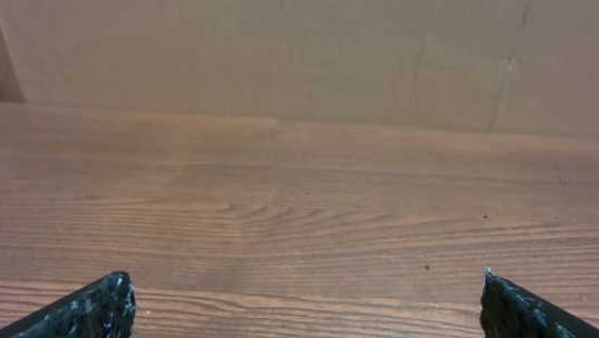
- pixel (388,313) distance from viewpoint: 11 inches
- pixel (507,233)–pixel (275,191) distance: 10 inches
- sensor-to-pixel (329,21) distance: 22 inches
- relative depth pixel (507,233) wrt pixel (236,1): -6 inches
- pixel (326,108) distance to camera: 24 inches
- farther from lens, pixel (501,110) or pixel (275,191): Pixel (501,110)
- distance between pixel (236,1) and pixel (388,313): 19 inches
